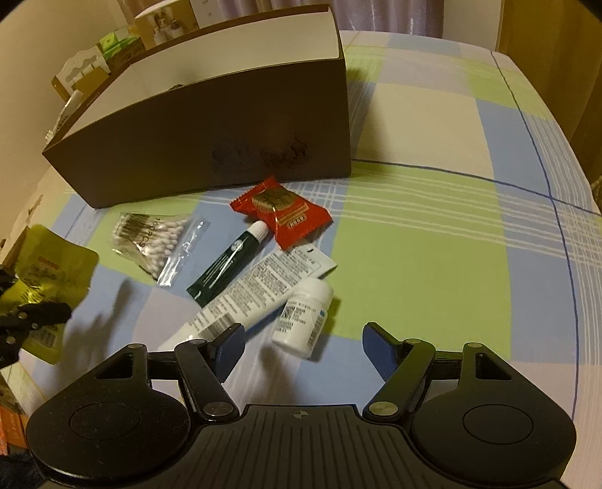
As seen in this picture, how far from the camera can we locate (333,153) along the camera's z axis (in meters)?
0.23

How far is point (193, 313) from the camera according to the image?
0.679 feet

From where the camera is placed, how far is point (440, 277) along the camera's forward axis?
18.8 cm

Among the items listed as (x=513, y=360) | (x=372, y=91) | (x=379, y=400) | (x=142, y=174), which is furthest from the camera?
(x=372, y=91)

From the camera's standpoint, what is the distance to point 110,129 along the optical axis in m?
0.20

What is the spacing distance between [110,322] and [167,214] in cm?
11.7

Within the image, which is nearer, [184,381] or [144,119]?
[184,381]

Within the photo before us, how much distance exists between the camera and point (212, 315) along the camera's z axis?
6.97 inches

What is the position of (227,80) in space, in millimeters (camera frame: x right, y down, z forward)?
(-52, -127, 165)

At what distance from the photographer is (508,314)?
16.3 cm

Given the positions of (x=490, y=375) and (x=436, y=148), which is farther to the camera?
(x=436, y=148)

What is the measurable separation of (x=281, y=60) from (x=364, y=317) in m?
0.38

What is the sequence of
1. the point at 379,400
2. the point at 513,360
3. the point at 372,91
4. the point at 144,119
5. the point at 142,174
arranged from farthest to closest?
the point at 372,91 → the point at 142,174 → the point at 144,119 → the point at 513,360 → the point at 379,400

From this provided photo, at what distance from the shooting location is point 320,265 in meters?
0.21

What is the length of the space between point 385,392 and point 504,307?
164mm

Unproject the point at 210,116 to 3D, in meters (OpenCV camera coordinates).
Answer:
(-0.070, -0.113, 0.193)

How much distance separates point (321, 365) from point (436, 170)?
204 mm

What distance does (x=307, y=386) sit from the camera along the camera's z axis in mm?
168

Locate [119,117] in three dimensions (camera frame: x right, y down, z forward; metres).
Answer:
(-0.157, -0.124, 0.185)

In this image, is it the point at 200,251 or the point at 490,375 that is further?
the point at 200,251

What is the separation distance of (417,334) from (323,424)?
0.463ft

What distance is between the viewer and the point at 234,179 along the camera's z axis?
259 millimetres

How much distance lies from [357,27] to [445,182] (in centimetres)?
139.4
